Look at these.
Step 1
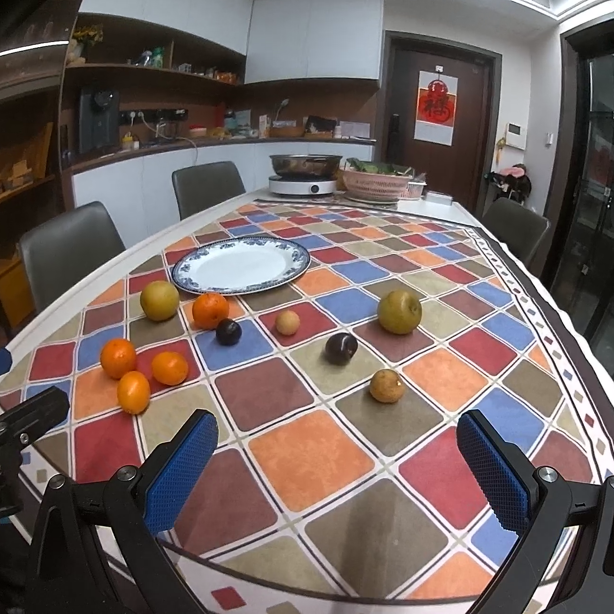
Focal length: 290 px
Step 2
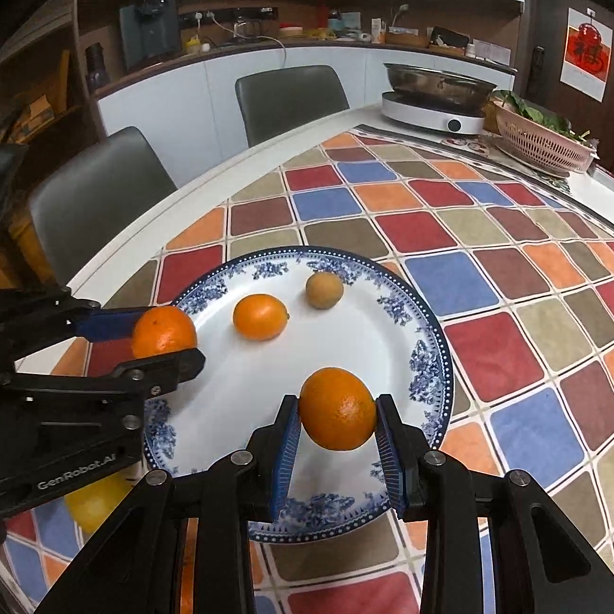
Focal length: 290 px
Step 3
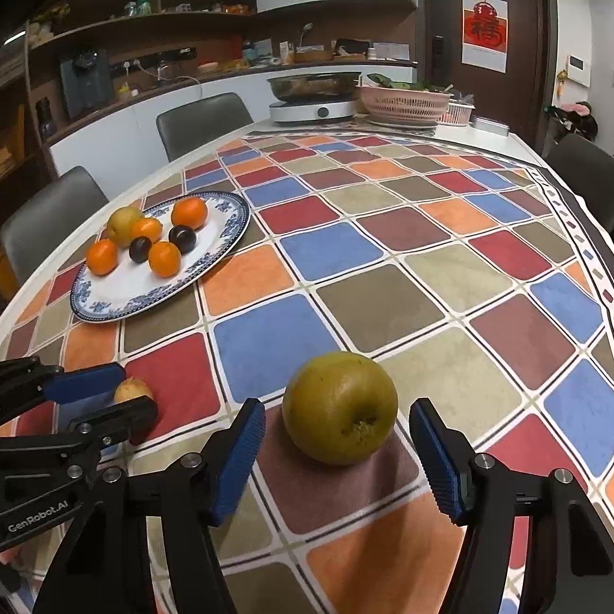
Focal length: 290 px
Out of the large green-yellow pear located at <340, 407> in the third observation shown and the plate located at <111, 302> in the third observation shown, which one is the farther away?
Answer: plate
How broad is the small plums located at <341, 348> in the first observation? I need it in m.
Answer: 0.028
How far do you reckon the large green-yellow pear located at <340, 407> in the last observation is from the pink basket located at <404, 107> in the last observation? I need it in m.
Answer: 0.677
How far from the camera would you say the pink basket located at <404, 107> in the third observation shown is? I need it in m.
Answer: 0.509
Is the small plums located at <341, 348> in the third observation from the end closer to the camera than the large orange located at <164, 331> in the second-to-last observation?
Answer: No.
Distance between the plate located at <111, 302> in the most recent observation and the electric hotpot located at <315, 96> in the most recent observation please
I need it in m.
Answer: 0.694
